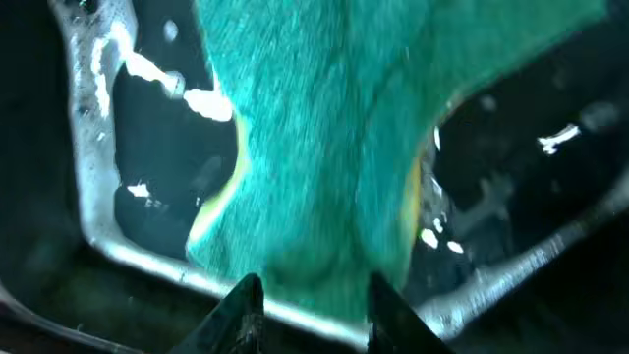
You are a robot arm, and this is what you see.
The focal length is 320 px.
Who's farther from the camera here, the spot at pixel column 463, row 58 or the spot at pixel column 137, row 60?
Answer:
The spot at pixel column 137, row 60
Could you estimate how far the spot at pixel column 215, row 166 is from the camera?
Answer:
Approx. 11.4 cm
Distance of the spot at pixel column 597, row 114 from camera < 5 cm? (yes/no)
Answer:
No
The spot at pixel column 164, row 273 is how far from the camera?
Answer:
Approx. 15.2 cm
The spot at pixel column 152, row 167 further away than the spot at pixel column 314, row 222? (yes/no)
Answer:
Yes
how far the spot at pixel column 164, row 273 from the spot at pixel column 137, row 60
Answer:
Approx. 10.1 cm
